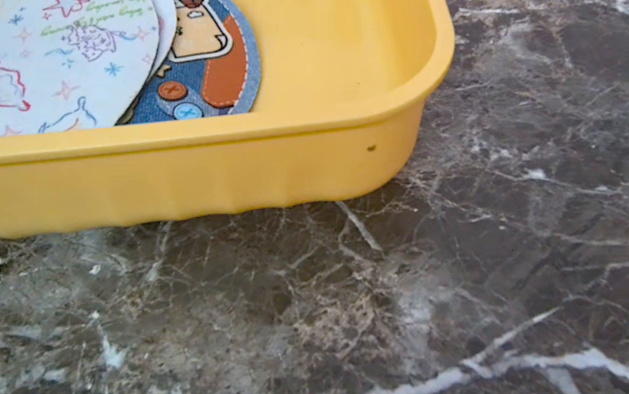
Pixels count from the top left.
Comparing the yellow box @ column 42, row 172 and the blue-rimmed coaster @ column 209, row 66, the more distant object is the blue-rimmed coaster.
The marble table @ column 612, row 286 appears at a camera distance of 22.2 centimetres.
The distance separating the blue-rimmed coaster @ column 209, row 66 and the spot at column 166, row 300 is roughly 11.8 centimetres.
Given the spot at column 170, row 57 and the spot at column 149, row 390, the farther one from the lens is the spot at column 170, row 57.
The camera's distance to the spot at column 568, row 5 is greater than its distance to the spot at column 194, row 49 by 4.7 centimetres.
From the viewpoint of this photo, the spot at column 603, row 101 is 28.4 centimetres away.
